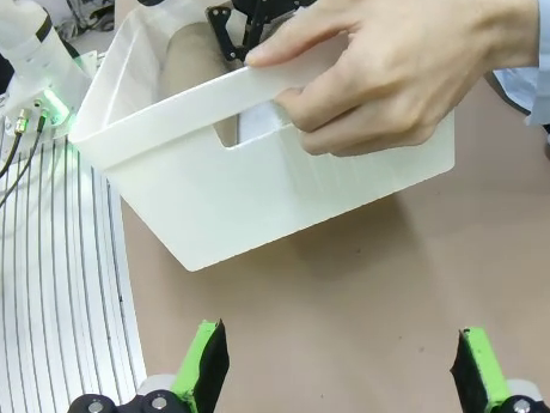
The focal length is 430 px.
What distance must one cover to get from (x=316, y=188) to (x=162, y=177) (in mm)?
113

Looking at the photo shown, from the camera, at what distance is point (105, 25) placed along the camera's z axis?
6.836ft

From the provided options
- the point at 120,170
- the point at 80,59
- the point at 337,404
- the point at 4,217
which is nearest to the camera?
the point at 120,170

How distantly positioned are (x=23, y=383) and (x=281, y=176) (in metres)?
0.606

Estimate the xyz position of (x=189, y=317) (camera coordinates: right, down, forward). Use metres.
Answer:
(-0.098, 0.126, 0.475)

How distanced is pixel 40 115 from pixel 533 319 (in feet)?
2.982

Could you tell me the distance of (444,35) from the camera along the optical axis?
7.61 inches

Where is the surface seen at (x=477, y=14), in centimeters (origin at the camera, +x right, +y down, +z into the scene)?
(10.3, -9.9, 19.0)

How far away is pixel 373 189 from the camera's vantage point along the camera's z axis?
0.334 meters

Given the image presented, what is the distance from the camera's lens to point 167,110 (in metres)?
0.248

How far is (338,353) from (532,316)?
0.226 metres

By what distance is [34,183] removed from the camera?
0.772 meters

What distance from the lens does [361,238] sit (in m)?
0.490

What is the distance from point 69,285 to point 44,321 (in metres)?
0.078

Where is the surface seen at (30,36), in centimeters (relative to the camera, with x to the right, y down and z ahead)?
(-45.7, -30.5, 66.4)

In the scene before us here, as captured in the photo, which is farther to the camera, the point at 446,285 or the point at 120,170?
the point at 446,285

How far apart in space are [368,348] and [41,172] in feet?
2.299

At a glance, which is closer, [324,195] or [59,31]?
[324,195]

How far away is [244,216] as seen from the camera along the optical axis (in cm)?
32.5

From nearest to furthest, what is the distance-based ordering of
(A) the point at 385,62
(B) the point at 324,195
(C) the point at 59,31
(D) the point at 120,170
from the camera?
(A) the point at 385,62
(D) the point at 120,170
(B) the point at 324,195
(C) the point at 59,31

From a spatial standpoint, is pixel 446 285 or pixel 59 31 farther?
pixel 59 31

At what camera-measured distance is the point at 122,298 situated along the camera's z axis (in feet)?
2.098

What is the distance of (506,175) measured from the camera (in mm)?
503
